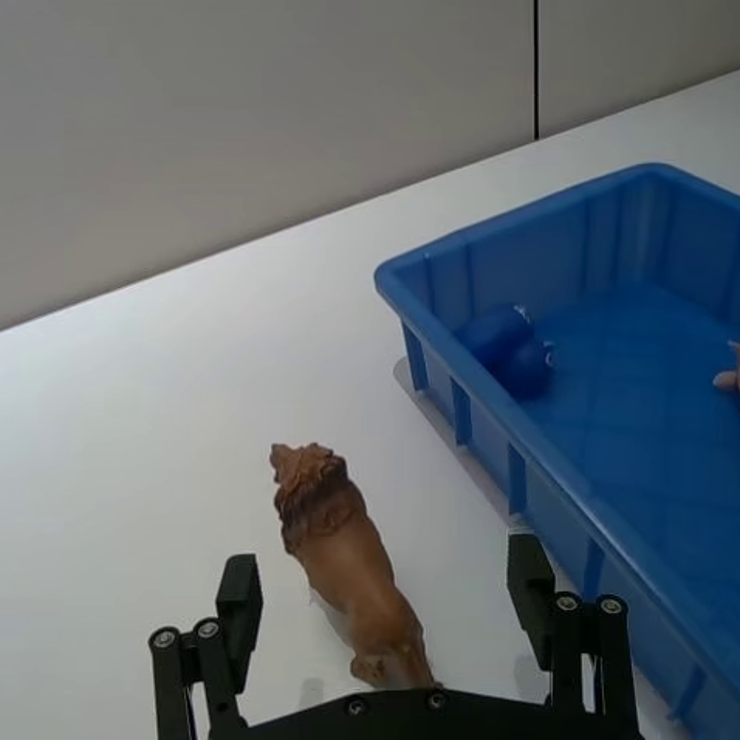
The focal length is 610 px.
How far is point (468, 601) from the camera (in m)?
0.240
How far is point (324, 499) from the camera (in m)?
0.206
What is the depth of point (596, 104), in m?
0.569
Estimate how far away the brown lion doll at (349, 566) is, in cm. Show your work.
True size ≈ 2.8 cm
Edges: (309, 585), (386, 550)
Apparent size = sqrt((386 - 309)^2 + (585 - 550)^2) = 85 px
Depth = focal length * true size / apparent size = 610 * 2.8 / 85 = 20.1 cm
